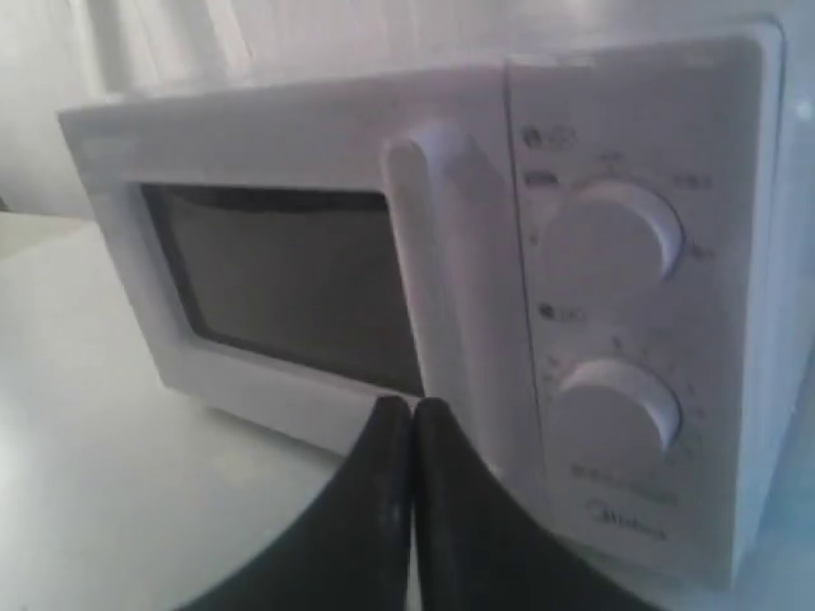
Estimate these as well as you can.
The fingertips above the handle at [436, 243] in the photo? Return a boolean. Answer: False
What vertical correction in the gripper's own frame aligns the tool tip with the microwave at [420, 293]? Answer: Down by 26 mm
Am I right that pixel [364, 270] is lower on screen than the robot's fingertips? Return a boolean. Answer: False
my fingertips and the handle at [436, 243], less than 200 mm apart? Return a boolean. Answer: True
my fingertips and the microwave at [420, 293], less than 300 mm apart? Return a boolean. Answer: True
